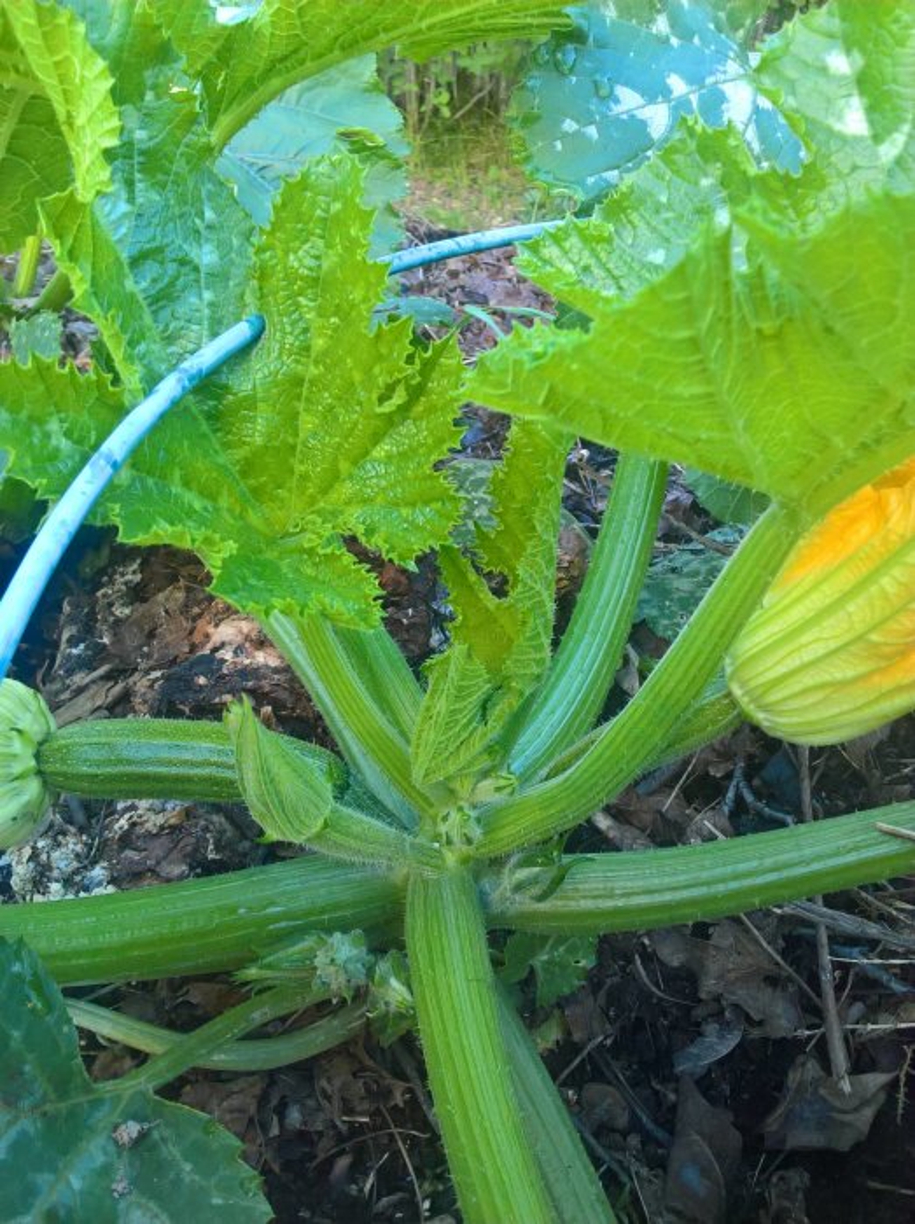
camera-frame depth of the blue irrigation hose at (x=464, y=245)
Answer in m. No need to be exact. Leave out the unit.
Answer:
1.7
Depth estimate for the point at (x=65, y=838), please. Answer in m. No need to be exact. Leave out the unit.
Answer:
1.7
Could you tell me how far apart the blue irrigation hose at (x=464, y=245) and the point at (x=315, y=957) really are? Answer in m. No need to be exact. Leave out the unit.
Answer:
0.7
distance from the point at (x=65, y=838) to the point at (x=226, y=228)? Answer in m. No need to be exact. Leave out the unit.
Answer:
0.6
